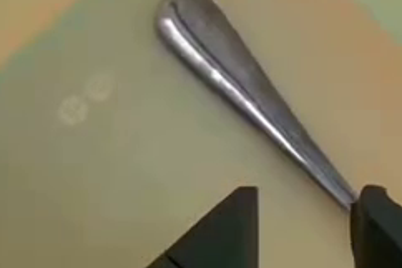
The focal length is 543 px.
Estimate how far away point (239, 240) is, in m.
0.080
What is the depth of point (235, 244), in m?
0.079
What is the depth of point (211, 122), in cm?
17.6
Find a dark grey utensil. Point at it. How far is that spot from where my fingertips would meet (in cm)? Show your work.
Where the fingertips would meet: pixel (302, 211), depth ≈ 10.9 cm
Dark grey utensil: pixel (239, 85), depth ≈ 17.6 cm
Forward = object depth − fingertip depth = 17.6 − 10.9 = 6.7 cm
Right of the fingertips ≈ -1.4 cm
Down from the fingertips ≈ -2.9 cm
Distance = √(forward² + right² + down²) = √(6.7² + (-1.4)² + (-2.9)²) = 7.4 cm
